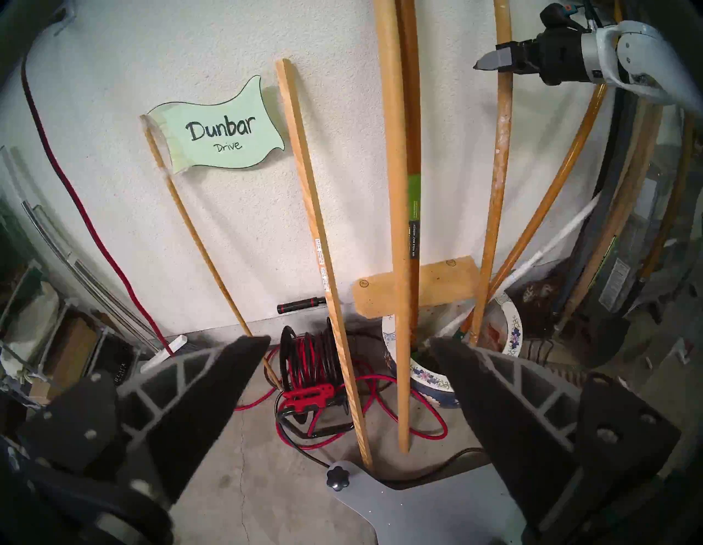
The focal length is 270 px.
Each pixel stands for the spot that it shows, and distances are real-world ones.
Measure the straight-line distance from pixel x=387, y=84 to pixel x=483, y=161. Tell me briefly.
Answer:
Measured in 3D, the distance from pixel x=387, y=84 to pixel x=483, y=161 is 13.6in.
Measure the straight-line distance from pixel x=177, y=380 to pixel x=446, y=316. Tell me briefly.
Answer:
Measured in 3D, the distance from pixel x=177, y=380 to pixel x=446, y=316 is 33.2in.
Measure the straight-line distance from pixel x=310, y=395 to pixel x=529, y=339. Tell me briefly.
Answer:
Measured in 3D, the distance from pixel x=310, y=395 to pixel x=529, y=339 is 29.0in.
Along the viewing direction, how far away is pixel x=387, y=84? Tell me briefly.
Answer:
The camera is separated from pixel x=387, y=84 by 13.8in.
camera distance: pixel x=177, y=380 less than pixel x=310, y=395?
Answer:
yes
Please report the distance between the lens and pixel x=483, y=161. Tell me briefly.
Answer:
The depth at pixel x=483, y=161 is 23.0in.
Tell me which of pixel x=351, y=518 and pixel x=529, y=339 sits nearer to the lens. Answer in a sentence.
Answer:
Comparing pixel x=351, y=518 and pixel x=529, y=339, the smaller distance from the camera belongs to pixel x=351, y=518.
